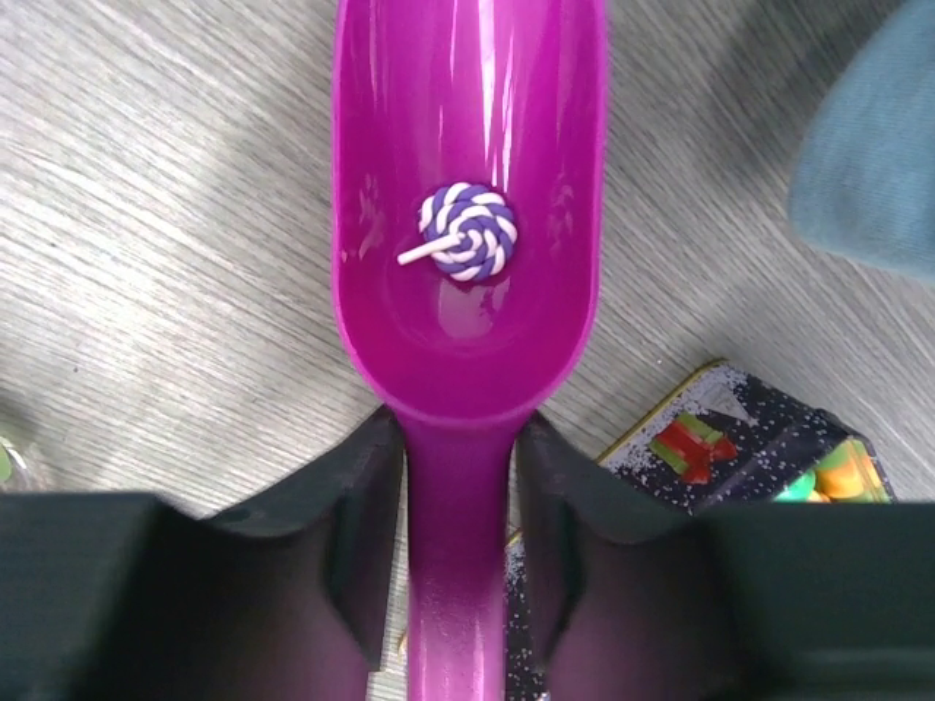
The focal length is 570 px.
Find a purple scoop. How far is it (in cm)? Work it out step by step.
Pixel: (482, 91)
Opposite edges: (348, 350), (582, 350)
Size in the image = 582 - 348 = 234 px
Physical size: about 4.8 cm
Depth = focal length * physical size / size in the image = 570 * 4.8 / 234 = 11.7 cm
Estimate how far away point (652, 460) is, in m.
0.193
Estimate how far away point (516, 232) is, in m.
0.134
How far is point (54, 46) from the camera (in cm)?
12.0
